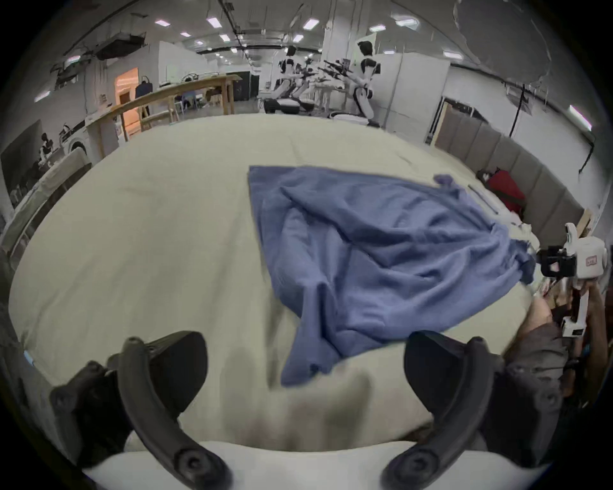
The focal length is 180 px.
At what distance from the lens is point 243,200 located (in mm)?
232

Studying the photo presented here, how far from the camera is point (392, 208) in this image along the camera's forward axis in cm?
25.5

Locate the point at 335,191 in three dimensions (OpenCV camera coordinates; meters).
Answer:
(0.043, -0.082, 0.264)

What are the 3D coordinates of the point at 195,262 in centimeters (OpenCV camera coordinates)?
(-11.0, 1.7, 15.8)

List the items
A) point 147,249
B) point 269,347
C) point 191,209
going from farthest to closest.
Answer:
point 191,209
point 147,249
point 269,347

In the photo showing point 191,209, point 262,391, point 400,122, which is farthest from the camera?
point 400,122

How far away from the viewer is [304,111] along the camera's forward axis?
146.64 inches

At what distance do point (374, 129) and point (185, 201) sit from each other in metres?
1.10

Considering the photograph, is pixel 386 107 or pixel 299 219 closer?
pixel 299 219

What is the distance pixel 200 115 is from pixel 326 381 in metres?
5.55

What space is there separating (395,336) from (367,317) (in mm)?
30

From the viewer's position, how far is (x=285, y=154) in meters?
0.37

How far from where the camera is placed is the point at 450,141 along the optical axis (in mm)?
850

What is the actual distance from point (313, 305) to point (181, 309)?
11.2 cm

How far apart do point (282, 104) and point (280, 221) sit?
367.8cm

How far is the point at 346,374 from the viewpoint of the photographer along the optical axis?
0.371 feet

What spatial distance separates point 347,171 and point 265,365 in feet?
1.13

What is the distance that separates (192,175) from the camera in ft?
0.90

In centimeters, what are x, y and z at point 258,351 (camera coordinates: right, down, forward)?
(-3.6, 7.8, 11.6)

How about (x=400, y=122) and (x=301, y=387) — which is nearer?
(x=301, y=387)

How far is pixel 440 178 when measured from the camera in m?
0.42

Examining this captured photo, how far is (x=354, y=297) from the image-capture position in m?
0.16
